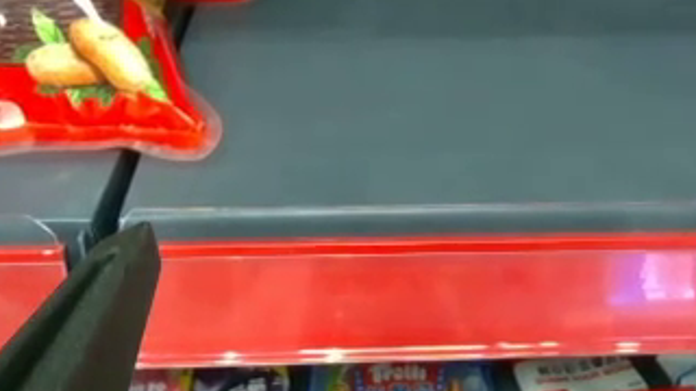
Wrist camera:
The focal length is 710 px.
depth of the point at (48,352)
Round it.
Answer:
approximately 9 cm
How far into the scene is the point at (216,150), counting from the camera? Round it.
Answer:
approximately 26 cm
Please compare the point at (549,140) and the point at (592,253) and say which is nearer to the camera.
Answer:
the point at (592,253)
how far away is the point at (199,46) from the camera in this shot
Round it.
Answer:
approximately 32 cm
